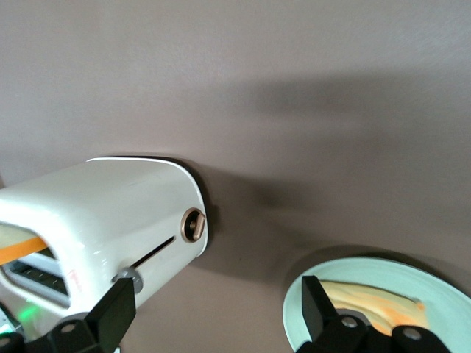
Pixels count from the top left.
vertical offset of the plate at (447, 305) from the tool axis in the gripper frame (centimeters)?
down by 7.3 cm
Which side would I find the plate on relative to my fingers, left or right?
right
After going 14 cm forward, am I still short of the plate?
no
